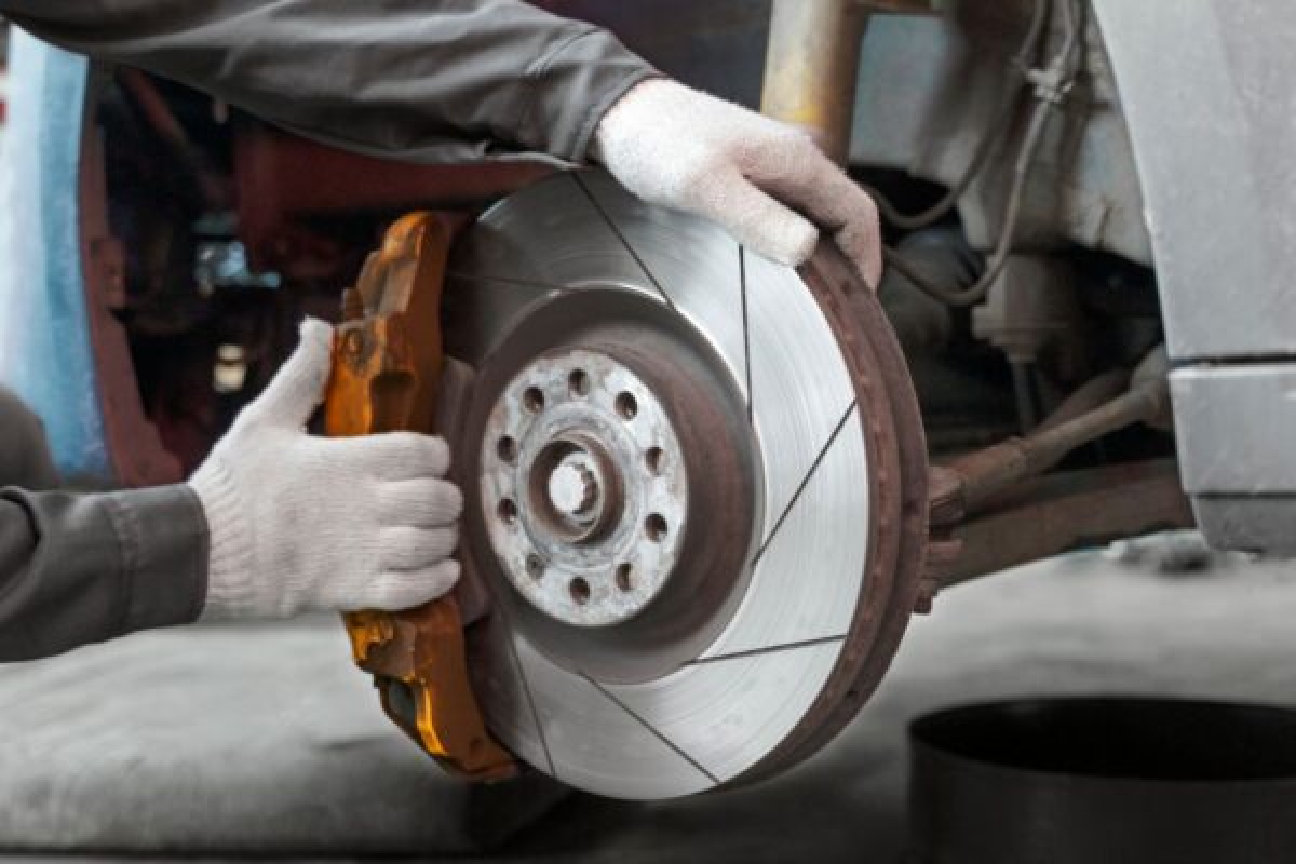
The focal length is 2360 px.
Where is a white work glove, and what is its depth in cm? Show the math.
Location: (322, 506)
Opposite edges: (217, 448), (454, 579)
Size in the image = sqrt((454 - 217)^2 + (579 - 448)^2) = 271 px
Actual size ≈ 14.6 cm
Distance from the camera = focal length * actual size / size in the image = 2360 * 14.6 / 271 = 127.1 cm
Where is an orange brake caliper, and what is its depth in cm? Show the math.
Location: (389, 405)
Opposite edges: (385, 236), (446, 767)
Size in the image = sqrt((446 - 385)^2 + (767 - 236)^2) = 534 px
Actual size ≈ 29.5 cm
Distance from the camera = focal length * actual size / size in the image = 2360 * 29.5 / 534 = 130.4 cm
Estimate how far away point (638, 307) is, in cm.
130.3
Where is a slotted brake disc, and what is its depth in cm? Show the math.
Location: (677, 493)
Opposite edges: (612, 182), (733, 783)
Size in the image = sqrt((733 - 612)^2 + (783 - 182)^2) = 613 px
Actual size ≈ 32.6 cm
Distance from the camera = focal length * actual size / size in the image = 2360 * 32.6 / 613 = 125.5 cm
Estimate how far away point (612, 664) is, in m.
1.316
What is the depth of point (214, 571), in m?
1.243
